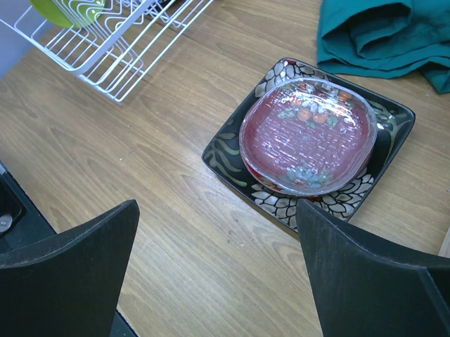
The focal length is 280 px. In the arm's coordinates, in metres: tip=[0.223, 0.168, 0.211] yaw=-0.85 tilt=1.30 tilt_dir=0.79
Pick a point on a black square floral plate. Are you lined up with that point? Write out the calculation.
Black square floral plate: at (396, 119)
Going straight down, the gripper lands at: (264, 252)
Error right in the image ≈ 0.163 m
Error up in the image ≈ 0.135 m
Image right, in the arm's axes = (cos(yaw), sin(yaw)) = (cos(-0.85), sin(-0.85)) = (0.660, -0.751)
Image up, in the arm's axes = (-sin(yaw), cos(yaw)) = (0.751, 0.660)
Move = error right × image right + error up × image up = 0.163 × (0.660, -0.751) + 0.135 × (0.751, 0.660) = (0.209, -0.033) m
Goal = tip + move = (0.223, 0.168) + (0.209, -0.033) = (0.432, 0.135) m
Length of the move = √(0.209² + (-0.033)²) = 0.212 m
Lined up (within 0.02 m)? 0.212 ≥ 0.02, so no
